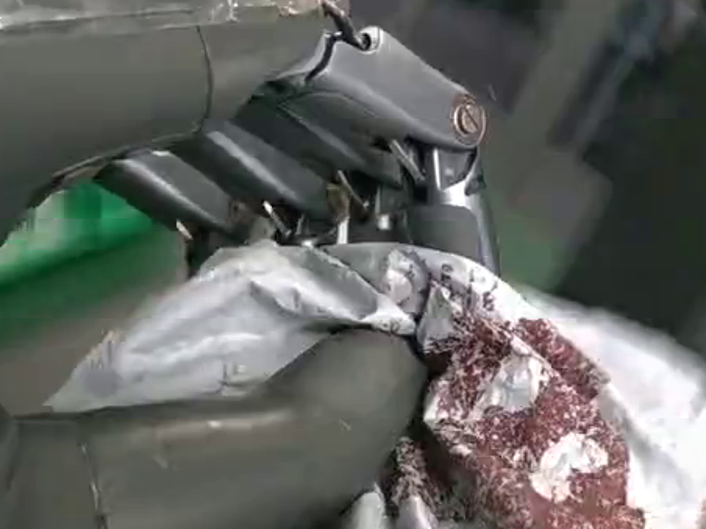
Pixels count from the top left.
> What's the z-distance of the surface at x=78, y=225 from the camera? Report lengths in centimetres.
About 38.2 cm
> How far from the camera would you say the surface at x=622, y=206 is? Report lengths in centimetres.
About 22.0 cm
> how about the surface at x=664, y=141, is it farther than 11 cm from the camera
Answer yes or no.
Yes
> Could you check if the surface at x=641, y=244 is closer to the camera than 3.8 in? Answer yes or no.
No
